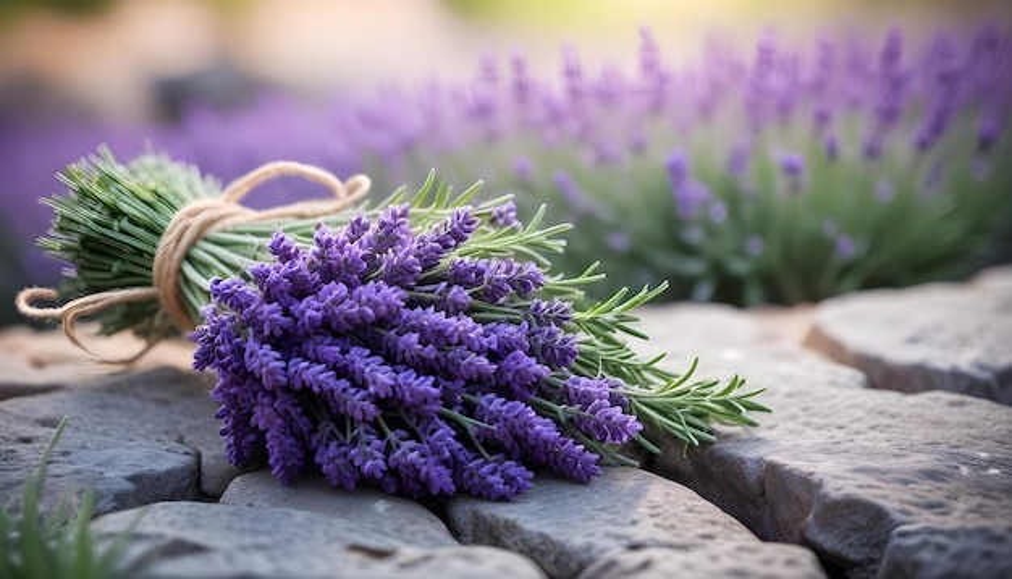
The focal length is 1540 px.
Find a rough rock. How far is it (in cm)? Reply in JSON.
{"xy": [343, 507], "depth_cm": 57.8}
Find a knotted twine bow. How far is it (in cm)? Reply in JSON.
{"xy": [189, 235], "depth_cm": 67.3}
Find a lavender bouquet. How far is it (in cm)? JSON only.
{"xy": [383, 333], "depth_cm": 58.7}
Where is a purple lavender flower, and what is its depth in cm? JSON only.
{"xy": [534, 437], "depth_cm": 58.2}
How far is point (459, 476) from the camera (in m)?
0.590
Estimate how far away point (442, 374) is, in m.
0.596
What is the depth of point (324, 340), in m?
0.581
